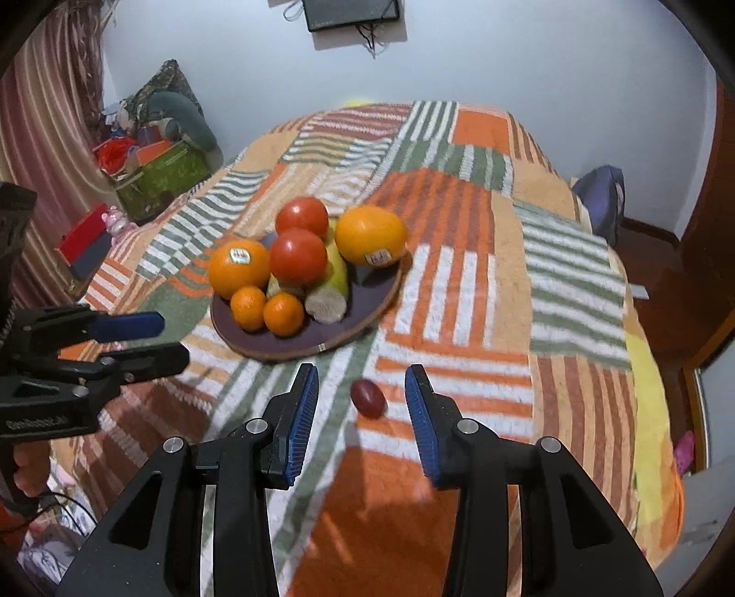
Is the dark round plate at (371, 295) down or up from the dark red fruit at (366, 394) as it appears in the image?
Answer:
up
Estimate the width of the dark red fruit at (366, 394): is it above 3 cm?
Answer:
no
